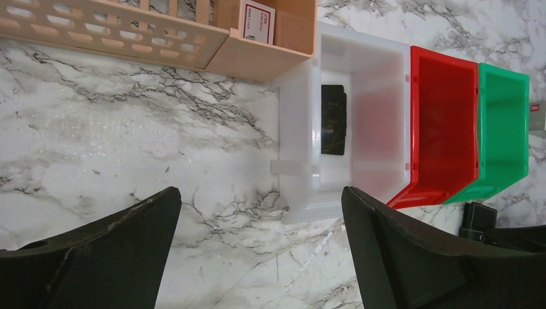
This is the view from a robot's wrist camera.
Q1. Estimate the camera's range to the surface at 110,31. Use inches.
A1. 7.5 in

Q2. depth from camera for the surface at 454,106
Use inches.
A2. 13.7 in

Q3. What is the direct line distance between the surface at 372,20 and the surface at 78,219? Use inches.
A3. 15.5 in

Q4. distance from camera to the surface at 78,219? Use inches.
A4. 8.8 in

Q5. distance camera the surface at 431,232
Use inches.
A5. 3.4 in

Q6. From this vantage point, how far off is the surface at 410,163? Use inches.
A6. 11.1 in

